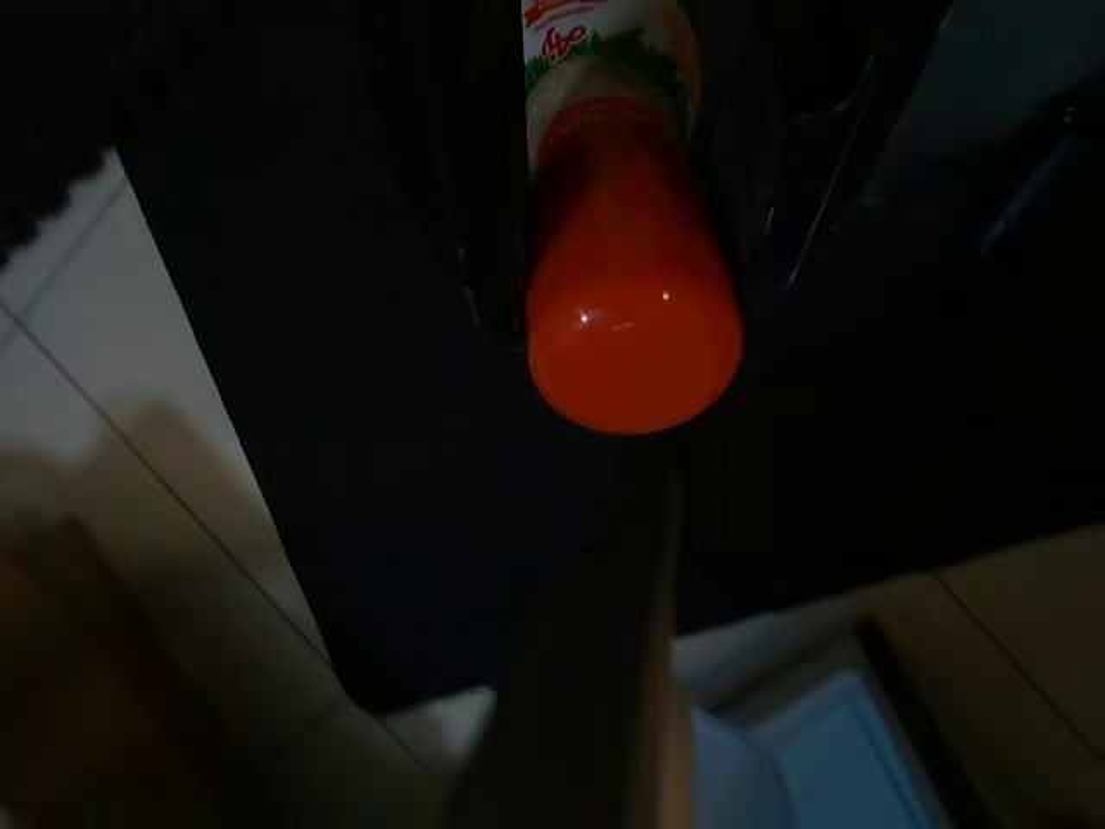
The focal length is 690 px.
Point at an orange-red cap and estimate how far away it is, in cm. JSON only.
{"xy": [631, 306], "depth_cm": 6.8}
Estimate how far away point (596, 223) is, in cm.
7.5
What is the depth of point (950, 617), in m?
0.617
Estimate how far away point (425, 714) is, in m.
0.776
